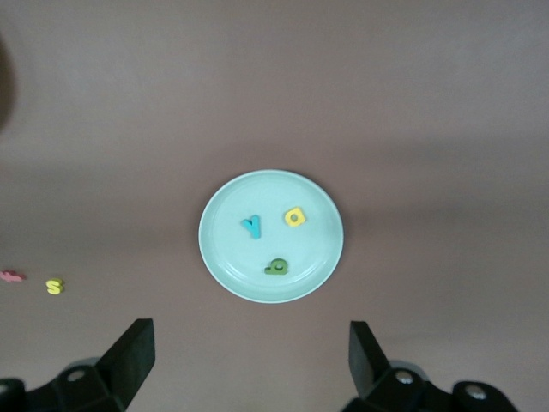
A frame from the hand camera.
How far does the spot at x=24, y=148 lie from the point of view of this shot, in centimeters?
45.5 centimeters.
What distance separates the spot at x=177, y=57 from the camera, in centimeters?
41.2 centimeters.
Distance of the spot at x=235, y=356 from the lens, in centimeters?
55.3 centimeters.
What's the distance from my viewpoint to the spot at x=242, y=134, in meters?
0.439 meters.
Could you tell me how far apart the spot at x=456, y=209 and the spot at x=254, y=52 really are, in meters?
0.343 meters.
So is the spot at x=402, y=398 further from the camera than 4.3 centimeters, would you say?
Yes.
